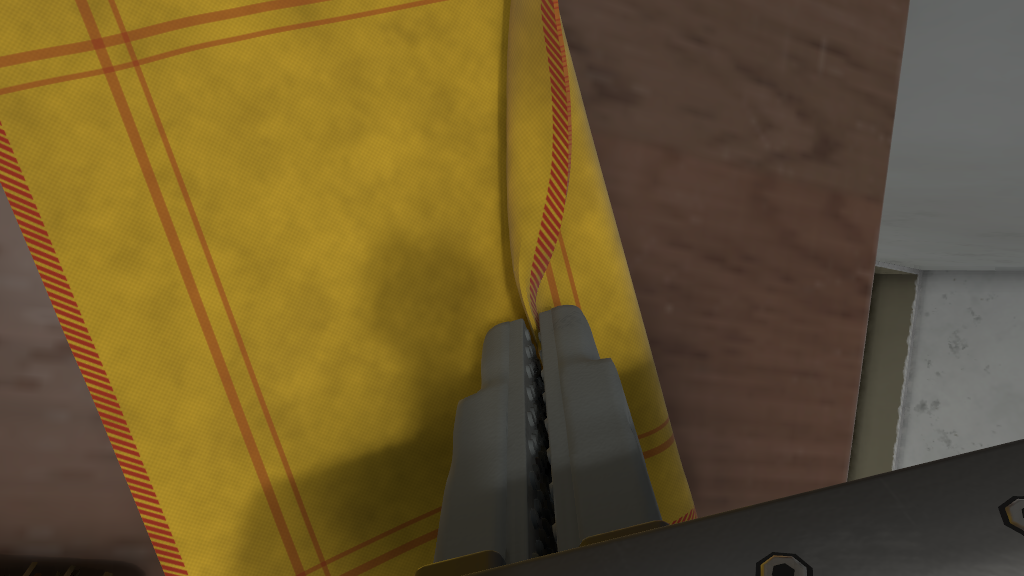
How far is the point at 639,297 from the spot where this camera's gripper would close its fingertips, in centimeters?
4.9

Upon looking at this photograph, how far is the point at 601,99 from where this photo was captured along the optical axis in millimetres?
181

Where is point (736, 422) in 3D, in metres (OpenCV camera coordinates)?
(0.074, 0.044, 0.200)

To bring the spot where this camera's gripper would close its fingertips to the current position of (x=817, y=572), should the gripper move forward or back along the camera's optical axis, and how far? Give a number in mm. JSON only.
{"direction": "back", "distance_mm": 99}

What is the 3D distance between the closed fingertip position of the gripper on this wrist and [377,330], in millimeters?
44

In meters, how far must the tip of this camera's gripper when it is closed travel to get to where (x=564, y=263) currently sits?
0.03

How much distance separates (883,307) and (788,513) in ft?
4.70

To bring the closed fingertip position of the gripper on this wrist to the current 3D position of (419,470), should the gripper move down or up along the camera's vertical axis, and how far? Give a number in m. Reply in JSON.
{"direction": "down", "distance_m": 0.034}

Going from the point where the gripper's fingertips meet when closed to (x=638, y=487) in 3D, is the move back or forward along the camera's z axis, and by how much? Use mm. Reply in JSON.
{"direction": "back", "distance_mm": 67}

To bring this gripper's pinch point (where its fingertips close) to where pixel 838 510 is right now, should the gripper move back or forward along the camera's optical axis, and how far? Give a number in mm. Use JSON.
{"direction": "back", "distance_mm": 95}

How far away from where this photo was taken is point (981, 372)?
1090 millimetres

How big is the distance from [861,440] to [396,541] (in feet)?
4.53

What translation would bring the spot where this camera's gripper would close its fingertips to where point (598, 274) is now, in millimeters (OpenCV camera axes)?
(16, -19, 15)

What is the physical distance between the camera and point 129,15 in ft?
0.46

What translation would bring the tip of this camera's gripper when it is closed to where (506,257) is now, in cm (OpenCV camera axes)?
(-0.9, -2.4, 2.0)

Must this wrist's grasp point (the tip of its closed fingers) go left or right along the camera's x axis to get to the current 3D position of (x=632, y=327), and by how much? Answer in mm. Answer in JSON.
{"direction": "right", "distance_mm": 26}

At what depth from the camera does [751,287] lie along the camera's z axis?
201 mm

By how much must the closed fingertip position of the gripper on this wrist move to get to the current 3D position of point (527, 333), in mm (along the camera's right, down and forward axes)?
(-4, -4, -8)

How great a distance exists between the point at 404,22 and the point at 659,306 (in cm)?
11.0

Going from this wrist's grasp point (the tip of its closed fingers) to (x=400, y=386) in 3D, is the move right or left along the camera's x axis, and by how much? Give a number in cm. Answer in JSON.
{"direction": "left", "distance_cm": 3.7}
